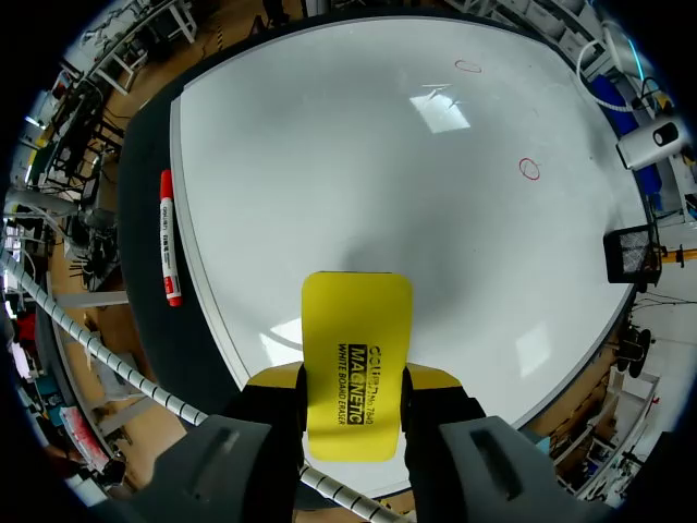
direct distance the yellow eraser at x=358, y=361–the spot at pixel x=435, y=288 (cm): 10.7
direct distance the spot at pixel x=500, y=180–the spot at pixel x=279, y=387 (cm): 23.7
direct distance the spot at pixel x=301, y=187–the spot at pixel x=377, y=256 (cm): 8.3
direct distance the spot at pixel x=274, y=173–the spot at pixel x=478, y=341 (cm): 22.7
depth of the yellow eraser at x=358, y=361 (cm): 8.9
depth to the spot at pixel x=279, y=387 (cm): 7.5
